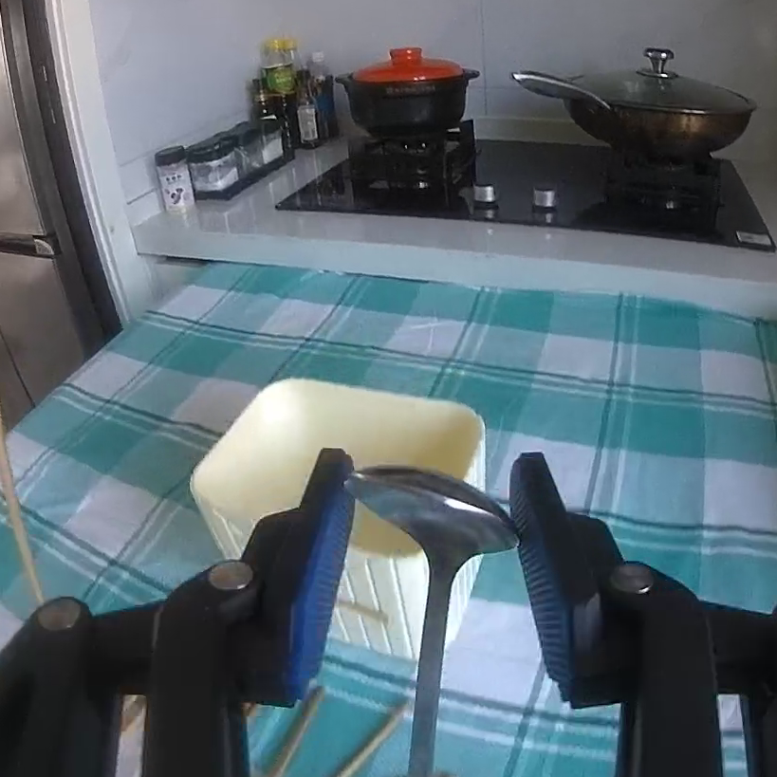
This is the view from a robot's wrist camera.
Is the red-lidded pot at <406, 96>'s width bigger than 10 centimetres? Yes.
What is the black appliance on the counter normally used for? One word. Cooking
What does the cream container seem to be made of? Plastic
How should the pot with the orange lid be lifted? By both side handles, keeping it level
